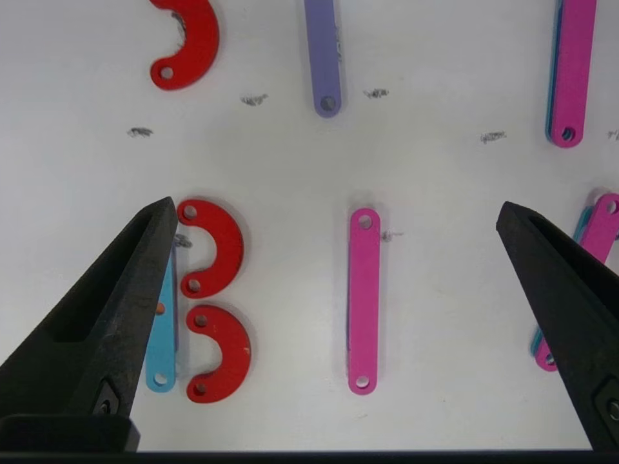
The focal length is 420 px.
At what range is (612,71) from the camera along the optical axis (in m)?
0.284

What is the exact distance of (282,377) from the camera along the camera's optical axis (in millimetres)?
302

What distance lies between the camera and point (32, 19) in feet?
0.890

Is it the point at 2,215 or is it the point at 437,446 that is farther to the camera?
the point at 437,446

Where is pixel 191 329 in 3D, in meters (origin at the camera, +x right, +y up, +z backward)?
(-0.082, -0.067, -0.287)

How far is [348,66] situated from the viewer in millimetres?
279

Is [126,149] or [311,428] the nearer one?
[126,149]

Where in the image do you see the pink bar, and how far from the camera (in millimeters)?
(363,299), 284 millimeters

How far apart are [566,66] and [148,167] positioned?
0.286 metres

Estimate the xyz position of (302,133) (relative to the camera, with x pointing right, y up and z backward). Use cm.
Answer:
(-0.5, 6.7, -28.3)

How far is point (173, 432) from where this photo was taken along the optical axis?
30.4cm

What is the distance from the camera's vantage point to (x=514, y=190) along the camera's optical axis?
0.953 ft

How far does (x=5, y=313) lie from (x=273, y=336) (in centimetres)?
19.1

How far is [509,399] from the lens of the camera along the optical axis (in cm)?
30.8

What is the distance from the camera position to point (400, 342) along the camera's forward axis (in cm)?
30.1

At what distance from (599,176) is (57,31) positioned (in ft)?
1.260

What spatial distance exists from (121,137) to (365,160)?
16.6 centimetres
